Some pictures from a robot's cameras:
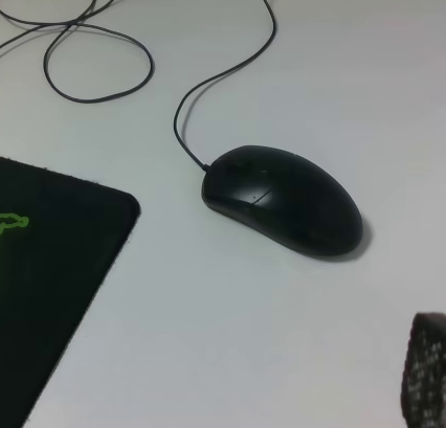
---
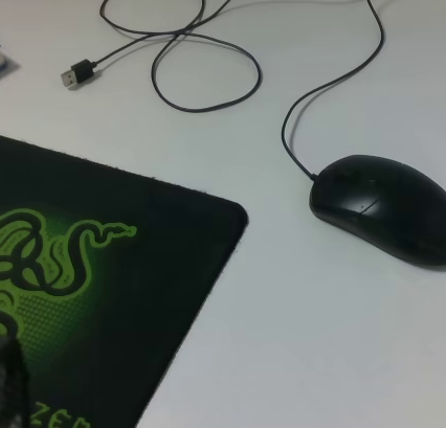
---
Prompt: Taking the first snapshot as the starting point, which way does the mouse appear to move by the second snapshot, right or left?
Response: right

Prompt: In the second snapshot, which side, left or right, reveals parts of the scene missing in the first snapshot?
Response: left

